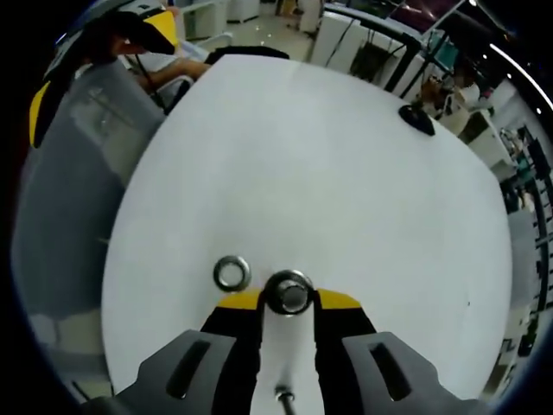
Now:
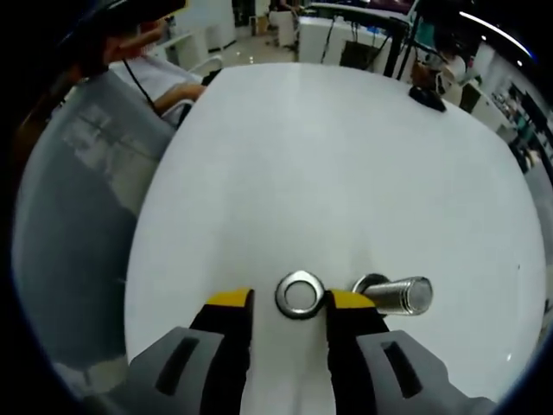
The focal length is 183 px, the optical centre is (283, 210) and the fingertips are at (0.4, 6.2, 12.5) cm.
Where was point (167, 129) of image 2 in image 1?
[157, 113]
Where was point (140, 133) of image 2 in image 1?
[134, 115]
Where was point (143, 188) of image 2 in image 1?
[133, 159]
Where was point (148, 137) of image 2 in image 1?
[140, 118]
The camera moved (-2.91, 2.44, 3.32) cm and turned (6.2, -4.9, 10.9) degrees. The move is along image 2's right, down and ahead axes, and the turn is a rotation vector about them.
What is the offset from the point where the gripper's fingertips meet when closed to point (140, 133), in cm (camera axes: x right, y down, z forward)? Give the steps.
In image 1: (134, 115)
Lens distortion: noticeable, but triangulation still works here
Corrected for the turn = (134, 115) rotated by (-6.2, 4.9, -10.9) degrees = (152, 169)
Disparity in y = 169 - 133 = 36 px
Pixels from centre = 169 - 210 = -41 px
Depth = (focal length * move down - pixels from centre * move ahead) / disparity = (183 * 2.44 - (-41) * 3.32) / 36 = (446.52 - (-136.12)) / 36 = 582.64 / 36 = 16.2 cm
Right of the camera ~ -18.1 cm
Down from the camera ~ -9.7 cm
Offset = (right, down, depth) - fingertips = (-18.1, -9.7, 16.2) - (0.4, 6.2, 12.5) = (-18.5, -15.9, 3.7) cm
Would closing now pinch that exact spot? no
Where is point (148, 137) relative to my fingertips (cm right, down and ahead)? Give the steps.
In image 1: (140, 118)
Lens distortion: noticeable, but triangulation still works here
Corrected for the turn = (140, 118) rotated by (-6.2, 4.9, -10.9) degrees = (157, 170)
Disparity in y = 170 - 137 = 33 px
Pixels from centre = 170 - 210 = -40 px
Depth = (focal length * move down - pixels from centre * move ahead) / disparity = (183 * 2.44 - (-40) * 3.32) / 33 = (446.52 - (-132.8)) / 33 = 579.32 / 33 = 17.6 cm
Right of the camera ~ -17.7 cm
Down from the camera ~ -9.6 cm
Offset = (right, down, depth) - fingertips = (-17.7, -9.6, 17.6) - (0.4, 6.2, 12.5) = (-18.1, -15.8, 5.1) cm
Would closing now pinch that exact spot? no
